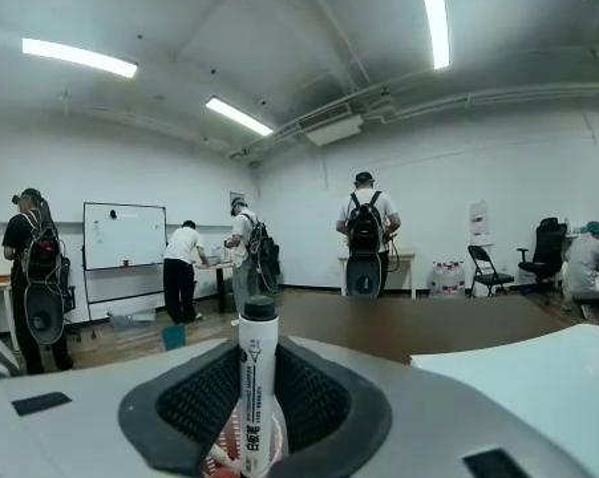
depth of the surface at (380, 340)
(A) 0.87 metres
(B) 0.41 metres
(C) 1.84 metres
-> B
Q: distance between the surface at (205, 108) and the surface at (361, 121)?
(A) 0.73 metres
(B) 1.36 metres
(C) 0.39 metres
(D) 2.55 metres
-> D
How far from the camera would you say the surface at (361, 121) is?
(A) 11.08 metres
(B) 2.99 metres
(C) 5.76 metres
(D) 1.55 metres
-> B
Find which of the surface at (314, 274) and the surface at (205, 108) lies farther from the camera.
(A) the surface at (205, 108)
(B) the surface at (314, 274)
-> B
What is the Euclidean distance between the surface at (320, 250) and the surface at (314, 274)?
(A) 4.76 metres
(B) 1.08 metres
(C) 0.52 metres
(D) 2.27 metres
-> C
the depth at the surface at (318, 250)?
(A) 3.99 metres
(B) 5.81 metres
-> A
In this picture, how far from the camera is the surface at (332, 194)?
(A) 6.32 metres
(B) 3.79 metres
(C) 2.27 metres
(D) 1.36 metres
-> B
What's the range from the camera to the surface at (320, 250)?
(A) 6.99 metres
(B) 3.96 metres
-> B
